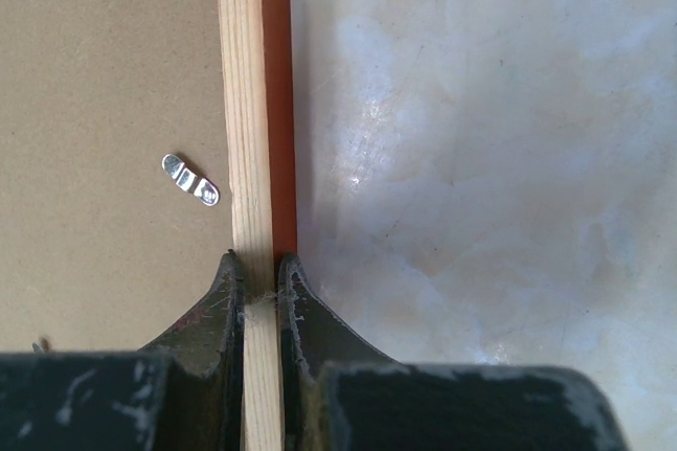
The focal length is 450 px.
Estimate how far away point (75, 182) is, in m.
0.190
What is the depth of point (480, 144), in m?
0.122
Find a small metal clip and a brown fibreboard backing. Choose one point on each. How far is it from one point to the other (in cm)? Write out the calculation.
Small metal clip: pixel (192, 183), depth ≈ 16.4 cm
Brown fibreboard backing: pixel (28, 59), depth ≈ 18.3 cm
Offset in the image plane ≈ 8.7 cm
Depth offset = 18.3 − 16.4 = 1.9 cm
Straight-line distance = √(offset in the image plane² + depth offset²) = √(8.7² + 1.9²) = 8.9 cm
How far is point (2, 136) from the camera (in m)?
0.201
